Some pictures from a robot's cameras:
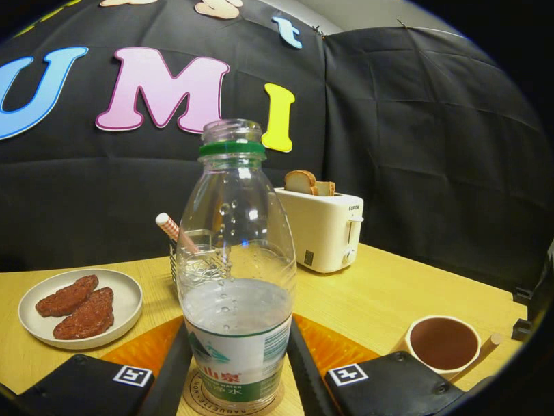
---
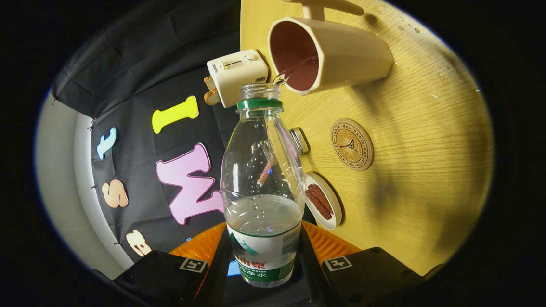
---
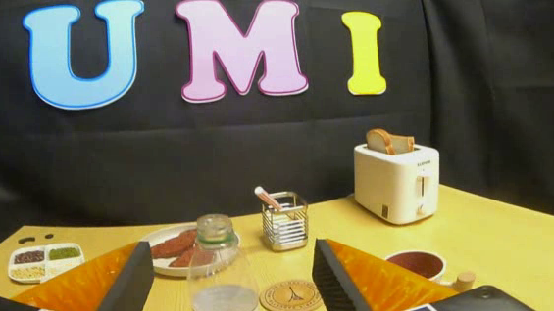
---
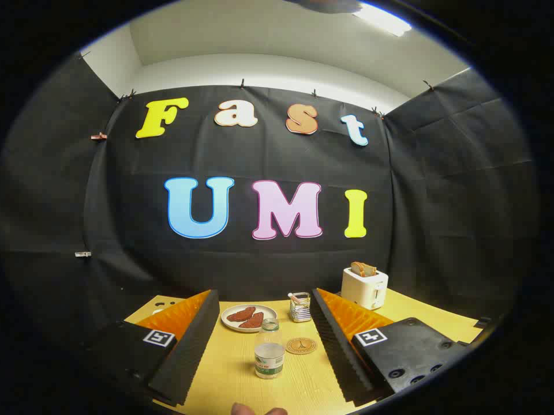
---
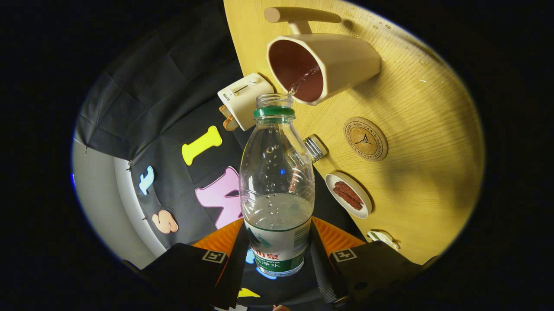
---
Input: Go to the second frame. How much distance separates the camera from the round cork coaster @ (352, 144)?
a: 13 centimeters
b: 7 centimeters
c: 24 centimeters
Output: c
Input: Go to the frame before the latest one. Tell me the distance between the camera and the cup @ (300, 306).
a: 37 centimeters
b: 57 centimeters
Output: b
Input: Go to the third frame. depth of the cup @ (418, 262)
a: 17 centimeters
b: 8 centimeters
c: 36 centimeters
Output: c
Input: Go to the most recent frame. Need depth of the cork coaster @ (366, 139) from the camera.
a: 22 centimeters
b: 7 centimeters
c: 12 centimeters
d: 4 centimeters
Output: a
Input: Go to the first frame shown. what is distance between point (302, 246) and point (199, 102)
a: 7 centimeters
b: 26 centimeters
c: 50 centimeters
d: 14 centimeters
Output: c
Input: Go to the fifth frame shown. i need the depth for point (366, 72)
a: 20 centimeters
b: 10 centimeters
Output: b
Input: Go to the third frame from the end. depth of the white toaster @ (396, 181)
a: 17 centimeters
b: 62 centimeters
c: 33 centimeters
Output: b
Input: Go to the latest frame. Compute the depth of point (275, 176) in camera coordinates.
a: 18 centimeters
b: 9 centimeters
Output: b
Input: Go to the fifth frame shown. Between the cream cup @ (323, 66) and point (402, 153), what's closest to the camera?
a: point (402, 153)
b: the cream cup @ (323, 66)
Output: b
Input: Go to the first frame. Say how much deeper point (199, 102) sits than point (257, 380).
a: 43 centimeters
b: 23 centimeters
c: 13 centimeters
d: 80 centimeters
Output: a
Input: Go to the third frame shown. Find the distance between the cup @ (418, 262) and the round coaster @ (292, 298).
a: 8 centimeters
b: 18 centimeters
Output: b
